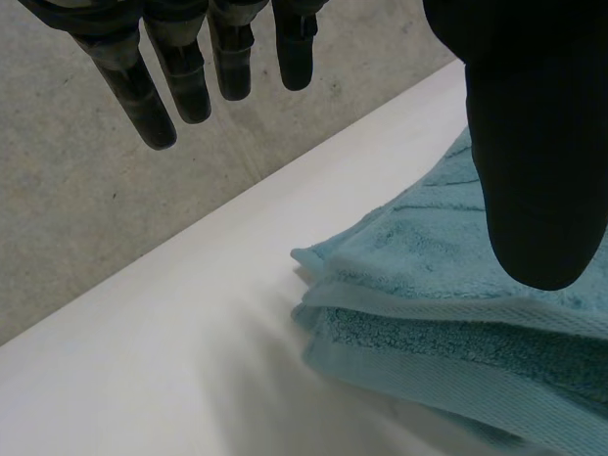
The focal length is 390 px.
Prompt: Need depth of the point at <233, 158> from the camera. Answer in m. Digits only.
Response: 0.650

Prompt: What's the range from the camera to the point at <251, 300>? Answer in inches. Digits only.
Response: 15.4

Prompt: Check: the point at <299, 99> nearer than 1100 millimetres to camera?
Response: yes

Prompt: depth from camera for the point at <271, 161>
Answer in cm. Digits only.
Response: 68.2

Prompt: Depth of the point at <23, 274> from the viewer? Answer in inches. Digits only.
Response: 21.4

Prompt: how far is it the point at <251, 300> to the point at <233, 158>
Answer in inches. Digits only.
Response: 12.9

